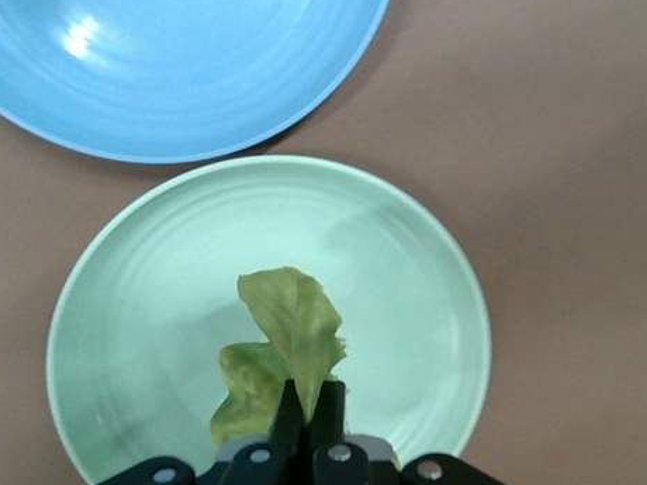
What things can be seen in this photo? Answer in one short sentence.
A blue plate, a mint green plate, a leafy green piece that looks like lettuce, and a black gripper are in view on a brown surface.
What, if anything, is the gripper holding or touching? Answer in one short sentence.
The gripper is holding a wrinkled green leaf that looks like lettuce.
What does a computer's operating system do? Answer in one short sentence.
It manages the computer's hardware and lets other programs run.
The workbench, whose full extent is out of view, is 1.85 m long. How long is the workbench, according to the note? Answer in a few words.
1.85 m long
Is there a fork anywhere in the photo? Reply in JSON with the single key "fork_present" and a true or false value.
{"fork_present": false}
Is the wrinkly green lettuce near (293, 326) nearer than 40 cm to the camera or not?
Yes
